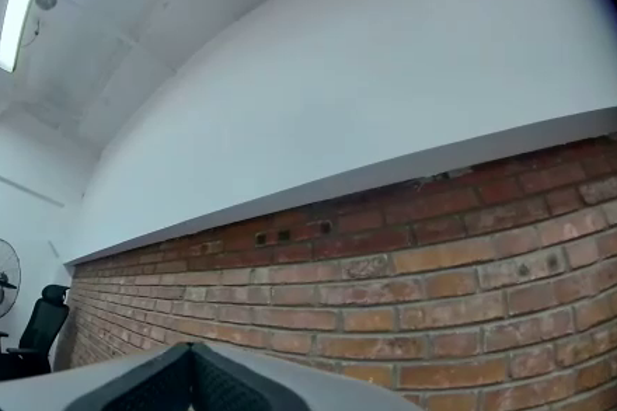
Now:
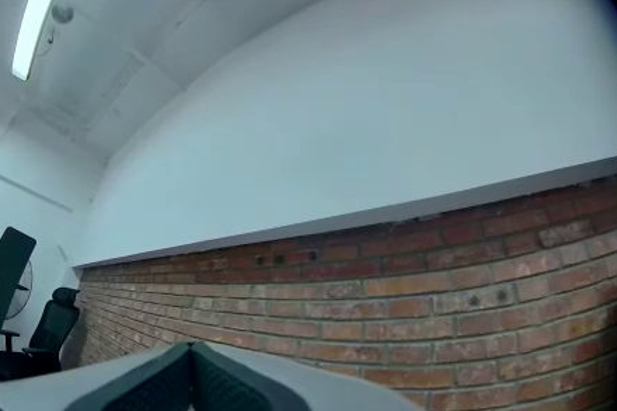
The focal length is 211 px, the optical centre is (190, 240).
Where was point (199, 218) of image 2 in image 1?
[188, 194]
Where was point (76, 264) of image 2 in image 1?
[67, 260]
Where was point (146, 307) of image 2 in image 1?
[134, 302]
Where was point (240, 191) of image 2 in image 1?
[234, 158]
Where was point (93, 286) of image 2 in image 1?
[84, 283]
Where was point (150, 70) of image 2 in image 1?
[139, 55]
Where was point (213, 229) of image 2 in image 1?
[204, 203]
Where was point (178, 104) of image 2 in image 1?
[169, 87]
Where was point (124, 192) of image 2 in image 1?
[113, 181]
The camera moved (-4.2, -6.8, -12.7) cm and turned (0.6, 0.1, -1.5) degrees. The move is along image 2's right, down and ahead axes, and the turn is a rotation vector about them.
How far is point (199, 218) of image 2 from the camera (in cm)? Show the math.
In image 1: (188, 194)
Lens distortion: small
With the camera's turn undone = (188, 194) rotated by (-0.6, -0.1, 1.5) degrees = (189, 196)
Disparity in y = 196 − 218 = -22 px
Pixels from centre = 196 − 240 = -44 px
Depth = (focal length × move down − pixels from centre × move ahead) / disparity = (211 × (-6.8) − (-44) × (-12.7)) / (-22) = (-1434.8 − 558.8) / (-22) = -1993.6 / (-22) = 90.6 cm
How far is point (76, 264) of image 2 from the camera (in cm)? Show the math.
In image 1: (67, 260)
Lens distortion: too large to triangulate
Depth by eye ≈ 216.3 cm
